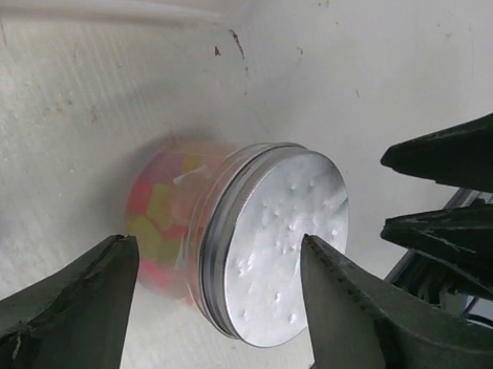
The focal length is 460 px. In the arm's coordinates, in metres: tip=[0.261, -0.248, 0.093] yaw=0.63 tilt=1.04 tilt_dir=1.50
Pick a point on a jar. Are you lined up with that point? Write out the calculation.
Jar: at (229, 200)
Where the gripper would land if lowered straight down: (91, 214)
Offset right in the image ≈ 0.016 m
Offset up in the image ≈ 0.012 m
Image right, in the arm's axes = (cos(yaw), sin(yaw)) = (cos(0.63), sin(0.63)) = (0.808, 0.589)
Image up, in the arm's axes = (-sin(yaw), cos(yaw)) = (-0.589, 0.808)
Move = offset right × image right + offset up × image up = 0.016 × (0.808, 0.589) + 0.012 × (-0.589, 0.808) = (0.006, 0.019) m
New position = tip + move = (0.261, -0.248) + (0.006, 0.019) = (0.267, -0.229) m
Length of the move = √(0.006² + 0.019²) = 0.01992 m
Lined up (within 0.02 m)? 0.01992 < 0.02, so yes
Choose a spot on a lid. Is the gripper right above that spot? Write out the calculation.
Lid: at (284, 201)
Where the gripper would land if lowered straight down: (91, 214)
Offset right in the image ≈ 0.041 m
Offset up in the image ≈ 0.009 m
Image right, in the arm's axes = (cos(yaw), sin(yaw)) = (cos(0.63), sin(0.63)) = (0.808, 0.589)
Image up, in the arm's axes = (-sin(yaw), cos(yaw)) = (-0.589, 0.808)
Move = offset right × image right + offset up × image up = 0.041 × (0.808, 0.589) + 0.009 × (-0.589, 0.808) = (0.028, 0.031) m
New position = tip + move = (0.261, -0.248) + (0.028, 0.031) = (0.289, -0.217) m
Length of the move = √(0.028² + 0.031²) = 0.042 m
Lined up (within 0.02 m)? 0.042 ≥ 0.02, so no
